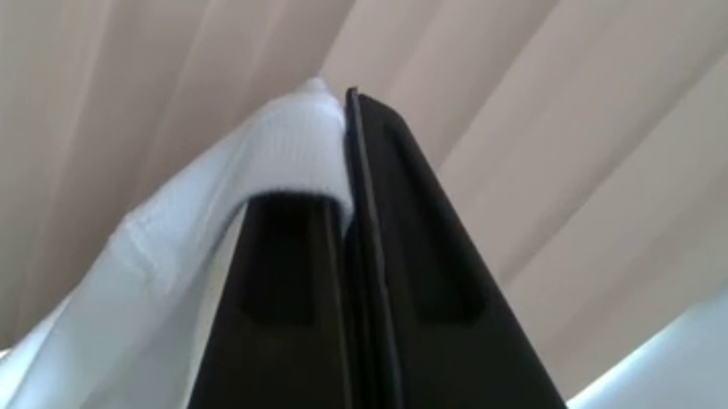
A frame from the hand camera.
How far from the camera would you say pixel 514,23 is? Round it.
Answer: 0.71 m
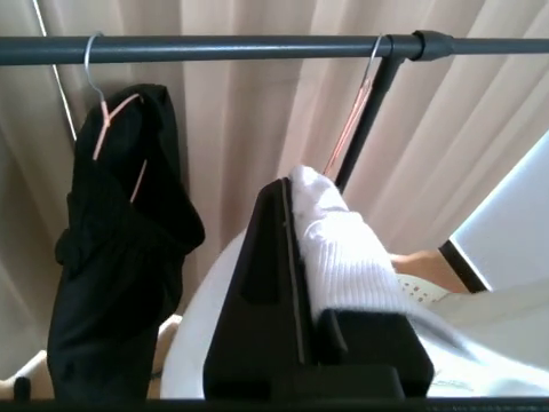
How far from the camera would you say pixel 466,283 is? Round it.
Answer: 1.72 m
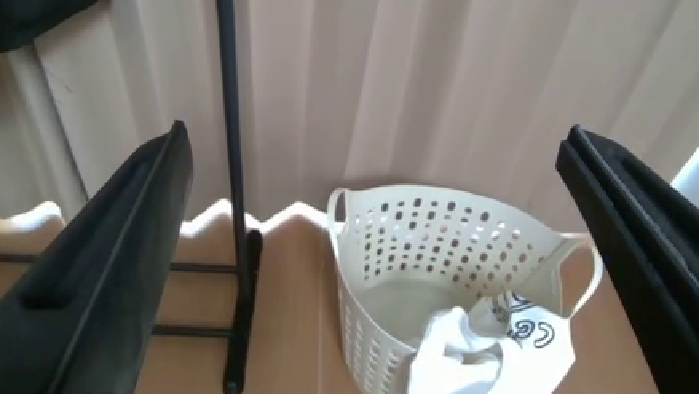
How far from the camera would you say pixel 256,289 is? Round it.
Answer: 1.21 m
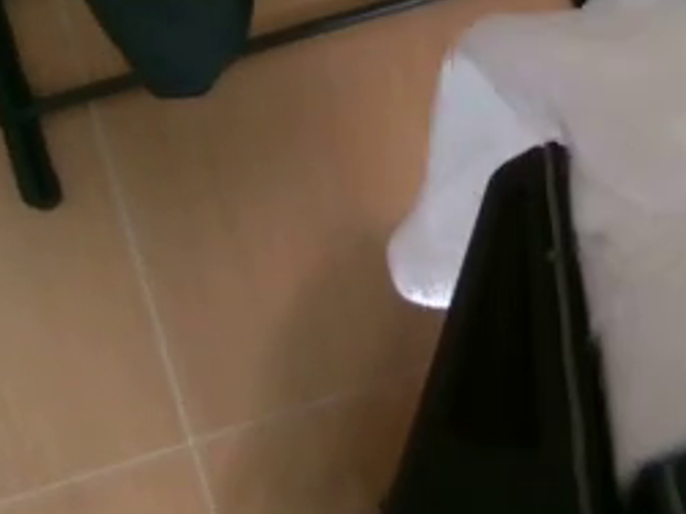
How far from the camera would you say pixel 154,121 is? Round it.
Answer: 1.22 m
